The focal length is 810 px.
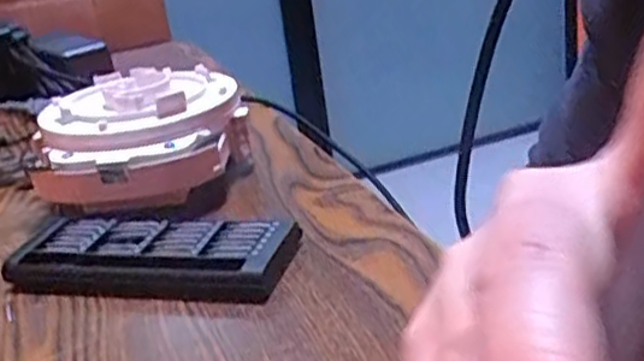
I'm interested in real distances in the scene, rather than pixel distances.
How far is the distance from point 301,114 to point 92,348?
5.735 feet

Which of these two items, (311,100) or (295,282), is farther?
(311,100)

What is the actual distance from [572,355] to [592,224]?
0.134 feet

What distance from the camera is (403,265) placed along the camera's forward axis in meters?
0.422

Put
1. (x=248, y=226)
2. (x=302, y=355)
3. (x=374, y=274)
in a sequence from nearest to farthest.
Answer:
(x=302, y=355)
(x=374, y=274)
(x=248, y=226)

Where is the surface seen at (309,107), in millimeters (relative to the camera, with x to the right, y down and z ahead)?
(-33, -197, 2192)

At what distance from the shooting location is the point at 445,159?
7.388ft

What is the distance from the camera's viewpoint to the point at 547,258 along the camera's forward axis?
0.388 ft

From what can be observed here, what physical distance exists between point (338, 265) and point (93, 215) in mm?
166

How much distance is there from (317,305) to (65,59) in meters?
0.490

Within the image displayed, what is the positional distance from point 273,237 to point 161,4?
114.3 centimetres

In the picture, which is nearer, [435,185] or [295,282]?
[295,282]

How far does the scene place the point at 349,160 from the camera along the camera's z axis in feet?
7.565

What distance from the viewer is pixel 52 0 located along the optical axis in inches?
50.63

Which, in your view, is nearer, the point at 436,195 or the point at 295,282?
the point at 295,282

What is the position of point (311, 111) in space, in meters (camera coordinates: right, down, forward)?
(-0.029, -0.187, 2.194)

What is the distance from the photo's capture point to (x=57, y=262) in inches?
17.91

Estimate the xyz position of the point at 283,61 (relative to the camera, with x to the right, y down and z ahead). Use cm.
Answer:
(-9.6, -29.6, 202.8)

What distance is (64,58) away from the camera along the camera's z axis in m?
0.784

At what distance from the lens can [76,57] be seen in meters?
0.792

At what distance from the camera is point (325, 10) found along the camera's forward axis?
2221 millimetres

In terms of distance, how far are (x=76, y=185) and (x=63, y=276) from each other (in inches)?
3.11

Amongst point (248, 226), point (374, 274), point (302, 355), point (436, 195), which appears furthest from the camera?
point (436, 195)
